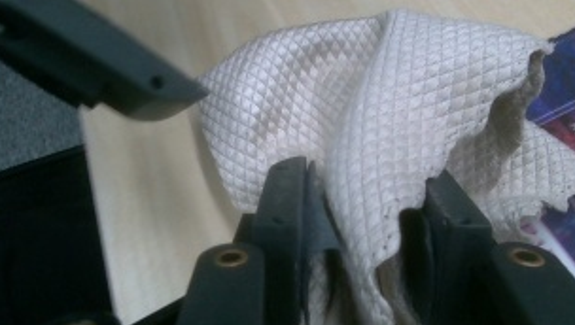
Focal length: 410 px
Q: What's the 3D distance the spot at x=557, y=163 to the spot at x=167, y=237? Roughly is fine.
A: 4in
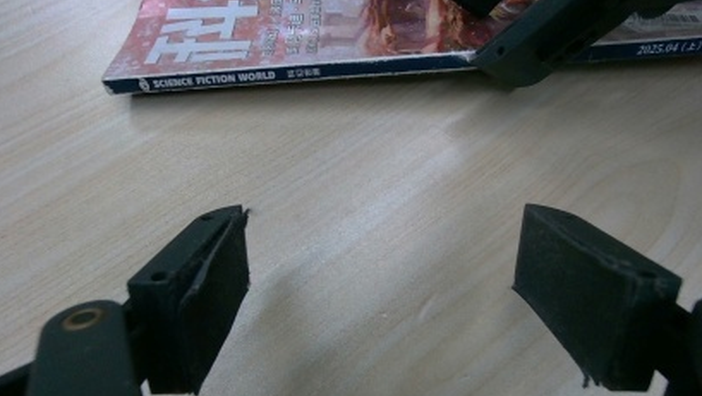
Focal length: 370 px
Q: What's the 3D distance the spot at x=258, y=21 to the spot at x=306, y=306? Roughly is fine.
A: 5in
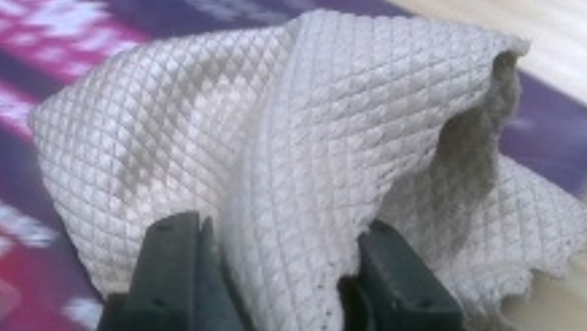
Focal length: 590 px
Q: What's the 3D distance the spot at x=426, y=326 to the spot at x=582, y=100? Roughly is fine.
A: 4in
